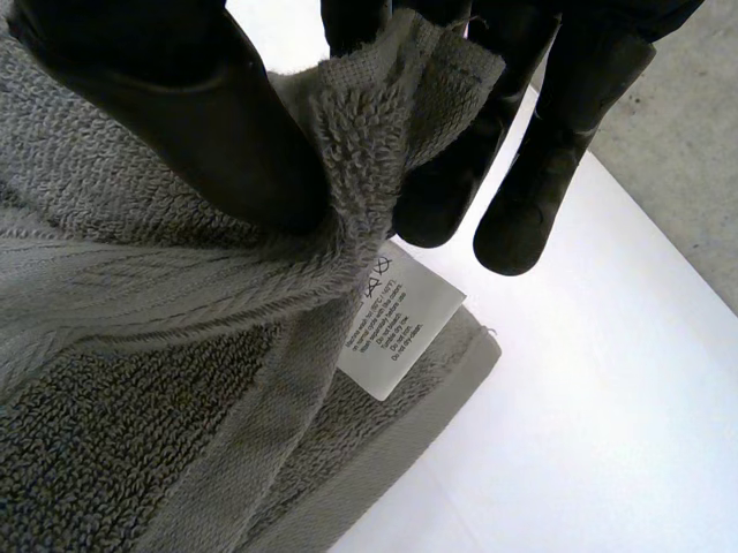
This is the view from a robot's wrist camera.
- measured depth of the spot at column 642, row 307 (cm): 41
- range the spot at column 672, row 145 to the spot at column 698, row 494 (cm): 43
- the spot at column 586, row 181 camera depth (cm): 53
